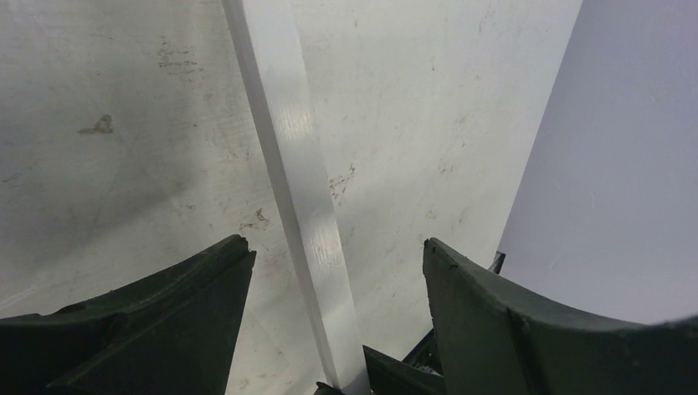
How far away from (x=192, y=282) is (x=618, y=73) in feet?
2.338

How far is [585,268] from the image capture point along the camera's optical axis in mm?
703

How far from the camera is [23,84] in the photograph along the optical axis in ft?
0.363

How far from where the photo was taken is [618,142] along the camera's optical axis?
1.992ft

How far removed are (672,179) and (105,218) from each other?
0.753 metres

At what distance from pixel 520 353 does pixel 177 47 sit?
0.151 metres

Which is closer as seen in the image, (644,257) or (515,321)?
(515,321)

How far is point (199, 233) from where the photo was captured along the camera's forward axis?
7.15 inches

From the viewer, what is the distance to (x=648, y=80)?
1.834 ft

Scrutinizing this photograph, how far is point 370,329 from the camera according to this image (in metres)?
0.403

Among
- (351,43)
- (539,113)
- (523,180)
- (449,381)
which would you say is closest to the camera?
(449,381)

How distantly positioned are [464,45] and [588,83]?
1.393 feet

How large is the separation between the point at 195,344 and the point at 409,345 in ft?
1.651

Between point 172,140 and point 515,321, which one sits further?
point 172,140

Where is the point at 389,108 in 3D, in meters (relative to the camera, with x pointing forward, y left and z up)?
(0.267, -0.030, 0.065)

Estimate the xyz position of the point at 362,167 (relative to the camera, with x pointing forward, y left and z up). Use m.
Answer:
(0.270, -0.010, 0.022)

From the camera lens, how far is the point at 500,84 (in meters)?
0.418

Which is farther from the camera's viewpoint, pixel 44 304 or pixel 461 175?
pixel 461 175

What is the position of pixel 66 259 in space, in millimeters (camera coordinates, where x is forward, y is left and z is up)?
(139, 110, -24)

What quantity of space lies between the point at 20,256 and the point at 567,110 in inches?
29.23

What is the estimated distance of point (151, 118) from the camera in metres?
0.143

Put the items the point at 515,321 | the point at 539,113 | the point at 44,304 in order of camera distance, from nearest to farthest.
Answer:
the point at 515,321 → the point at 44,304 → the point at 539,113

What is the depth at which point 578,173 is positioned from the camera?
0.661 metres
